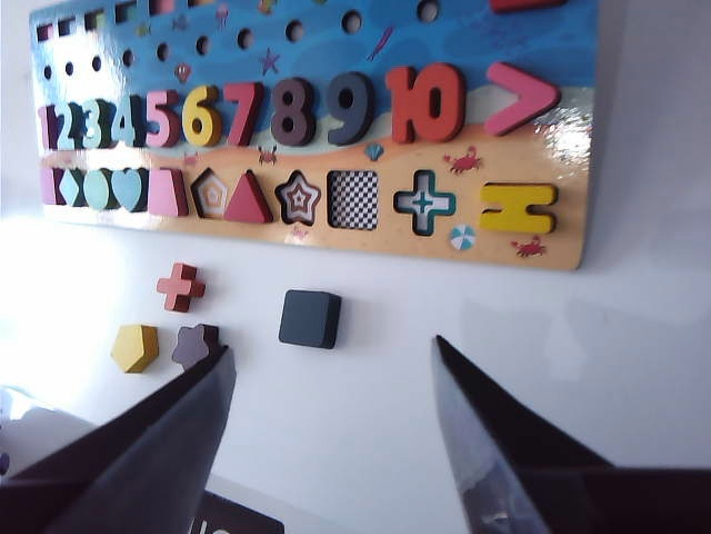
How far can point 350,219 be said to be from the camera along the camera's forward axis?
0.301 m

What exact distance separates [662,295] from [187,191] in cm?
30.0

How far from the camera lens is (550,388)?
24.3cm

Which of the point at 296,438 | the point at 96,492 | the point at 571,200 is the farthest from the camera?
the point at 296,438

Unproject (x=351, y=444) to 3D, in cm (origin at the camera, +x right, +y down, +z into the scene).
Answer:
(-0.6, 9.8, 27.8)

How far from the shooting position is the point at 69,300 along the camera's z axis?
0.418 m

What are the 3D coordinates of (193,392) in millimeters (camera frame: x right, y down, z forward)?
(-31, 24, 94)

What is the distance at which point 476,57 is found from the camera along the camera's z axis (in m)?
0.247

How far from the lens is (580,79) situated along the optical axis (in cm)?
22.6

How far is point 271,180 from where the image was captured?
1.054 ft

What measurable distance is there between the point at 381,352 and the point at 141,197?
0.222 metres

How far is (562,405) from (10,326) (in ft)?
1.494

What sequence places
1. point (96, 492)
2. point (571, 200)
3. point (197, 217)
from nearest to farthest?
1. point (96, 492)
2. point (571, 200)
3. point (197, 217)

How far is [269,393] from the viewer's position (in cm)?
31.0

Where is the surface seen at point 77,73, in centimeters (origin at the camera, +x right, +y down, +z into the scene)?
(-22.8, -15.3, 40.6)

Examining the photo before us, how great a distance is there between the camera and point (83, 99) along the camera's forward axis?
404 millimetres

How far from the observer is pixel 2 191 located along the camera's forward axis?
50.1 centimetres

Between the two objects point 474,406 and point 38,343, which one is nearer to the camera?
point 474,406

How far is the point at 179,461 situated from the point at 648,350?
0.211 meters

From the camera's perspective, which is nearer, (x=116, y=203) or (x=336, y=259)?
(x=336, y=259)

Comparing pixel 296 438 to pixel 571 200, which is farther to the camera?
pixel 296 438

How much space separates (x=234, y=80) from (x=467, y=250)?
0.185 metres

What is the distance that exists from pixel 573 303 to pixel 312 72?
0.191 m
